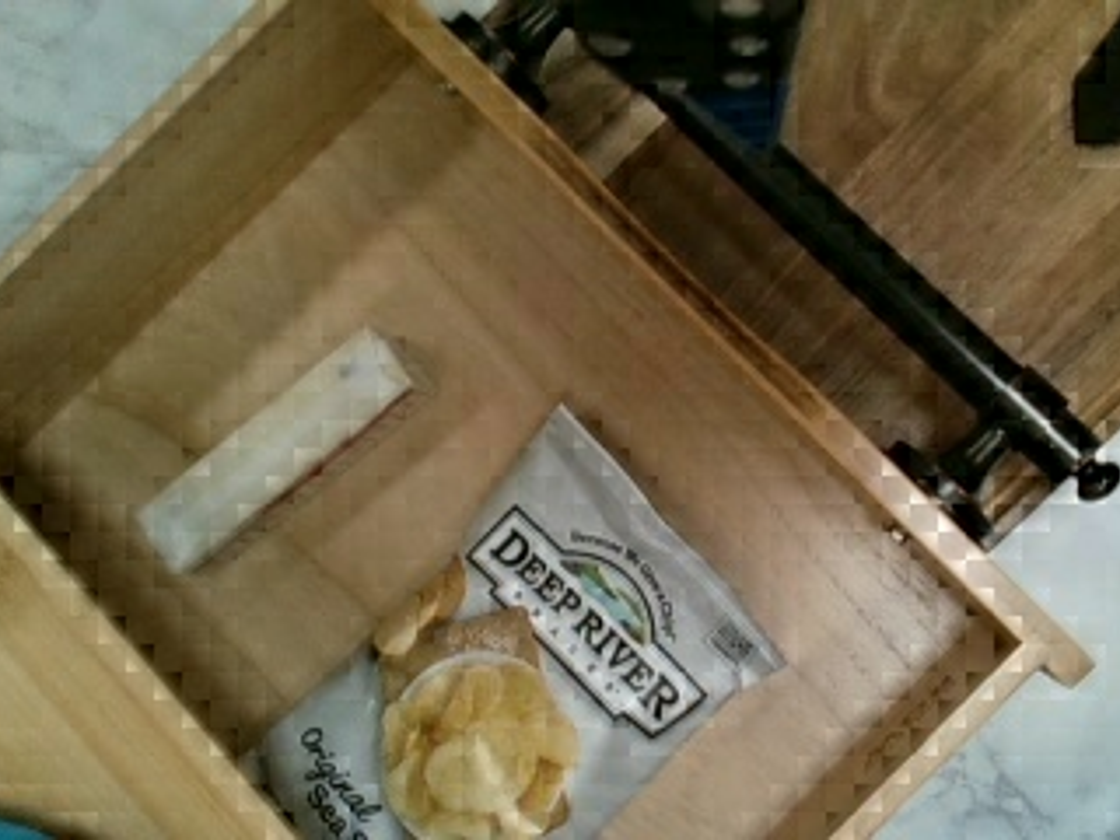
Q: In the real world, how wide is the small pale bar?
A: 32mm.
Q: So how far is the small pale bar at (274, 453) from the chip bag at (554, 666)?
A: 138mm.
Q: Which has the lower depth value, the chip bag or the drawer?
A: The chip bag.
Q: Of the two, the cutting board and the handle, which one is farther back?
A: The cutting board.
